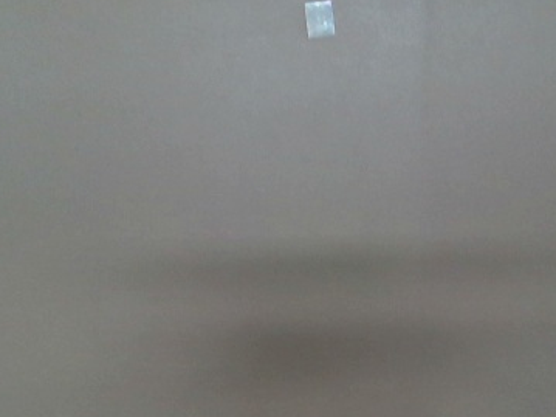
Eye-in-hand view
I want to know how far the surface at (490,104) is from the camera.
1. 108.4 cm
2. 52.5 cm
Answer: 2.
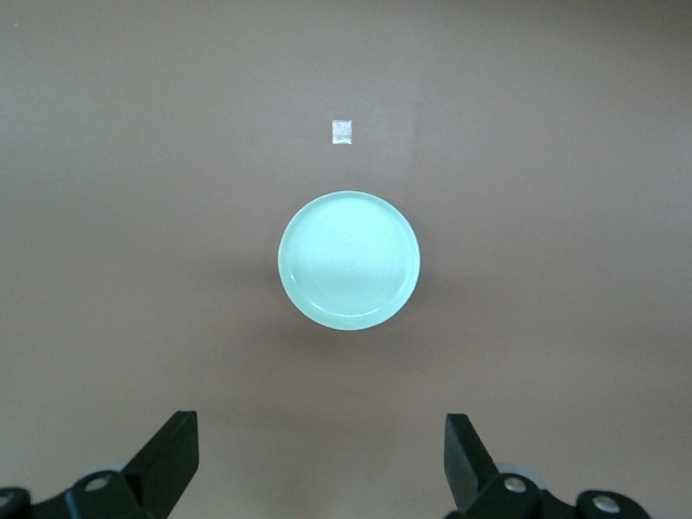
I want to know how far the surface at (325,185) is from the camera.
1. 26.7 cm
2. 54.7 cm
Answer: 2.
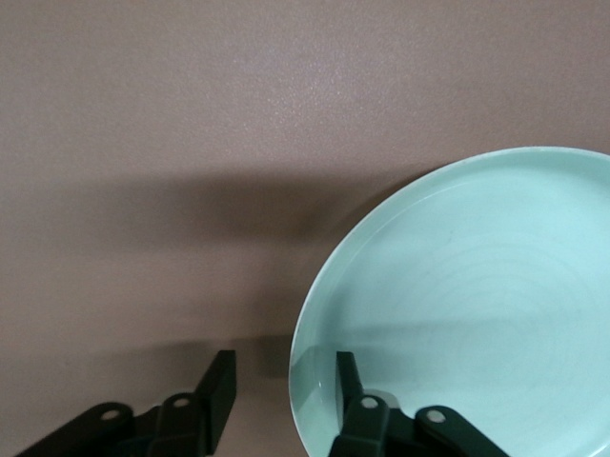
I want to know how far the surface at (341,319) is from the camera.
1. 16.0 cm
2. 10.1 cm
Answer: 1.
